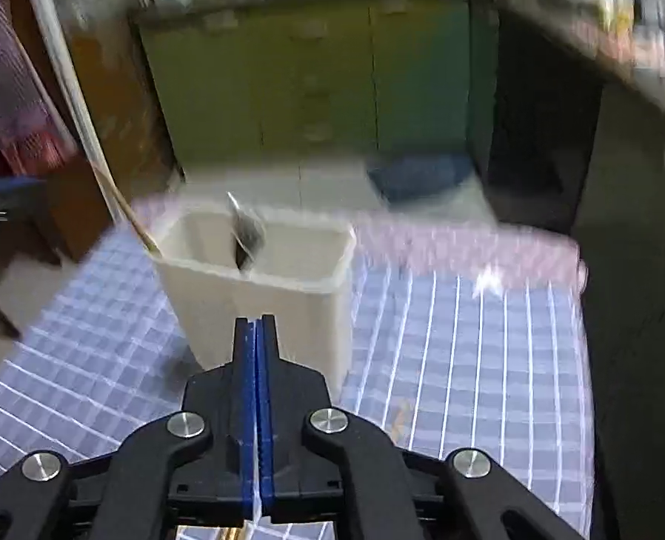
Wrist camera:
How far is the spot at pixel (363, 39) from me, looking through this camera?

155.2 cm

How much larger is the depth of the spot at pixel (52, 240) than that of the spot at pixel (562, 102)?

53.4 cm

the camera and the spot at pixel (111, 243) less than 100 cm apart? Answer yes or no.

yes

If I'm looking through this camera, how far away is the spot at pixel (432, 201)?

179.0 cm

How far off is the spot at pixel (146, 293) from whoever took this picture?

49.7 cm

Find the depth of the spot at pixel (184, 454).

7.6 cm

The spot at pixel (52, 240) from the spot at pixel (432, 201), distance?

152.2 cm

